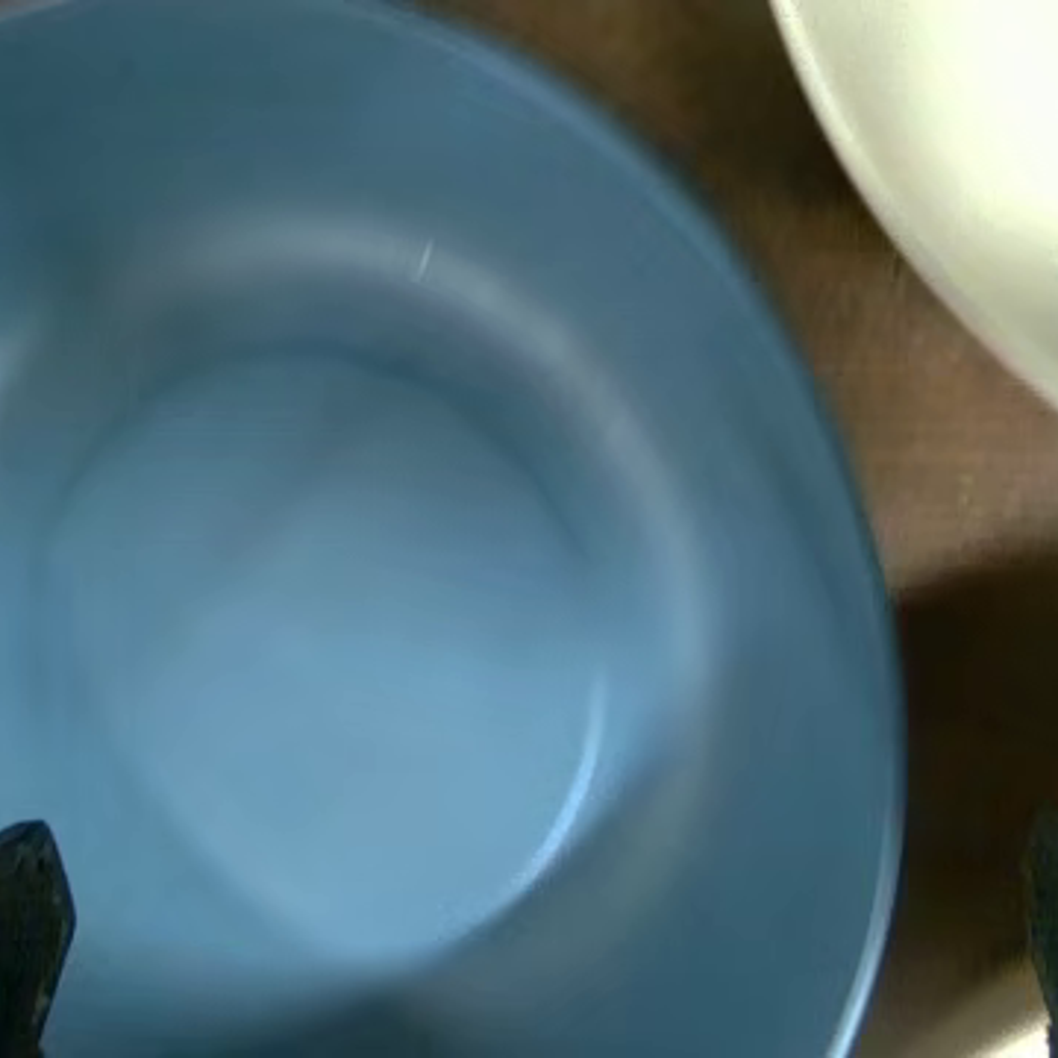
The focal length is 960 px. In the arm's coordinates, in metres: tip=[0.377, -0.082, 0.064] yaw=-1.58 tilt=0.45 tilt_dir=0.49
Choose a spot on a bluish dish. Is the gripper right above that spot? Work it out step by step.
Bluish dish: at (242, 512)
Spot straight below the gripper: (618, 713)
Offset right in the image ≈ -0.072 m
Offset up in the image ≈ 0.034 m
Image right, in the arm's axes = (cos(yaw), sin(yaw)) = (cos(-1.58), sin(-1.58)) = (-0.009, -1.000)
Image up, in the arm's axes = (-sin(yaw), cos(yaw)) = (1.000, -0.009)
Move = offset right × image right + offset up × image up = -0.072 × (-0.009, -1.000) + 0.034 × (1.000, -0.009) = (0.035, 0.072) m
New position = tip + move = (0.377, -0.082) + (0.035, 0.072) = (0.412, -0.010) m
Distance to move = √(0.035² + 0.072²) = 0.080 m
Lined up (within 0.02 m)? 0.080 ≥ 0.02, so no
